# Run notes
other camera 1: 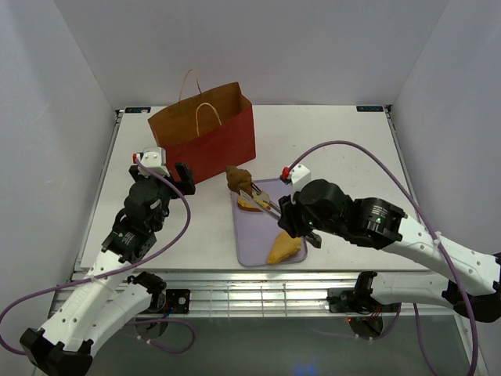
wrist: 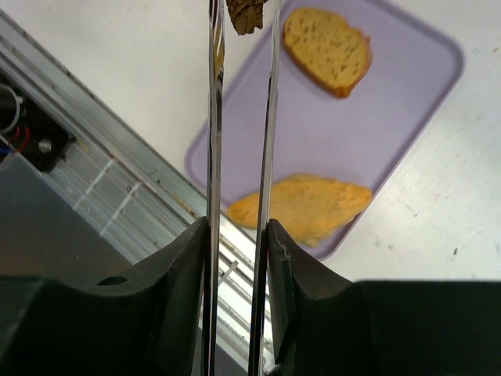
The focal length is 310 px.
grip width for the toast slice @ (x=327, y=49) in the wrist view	7cm
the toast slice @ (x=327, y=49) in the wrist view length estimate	11cm
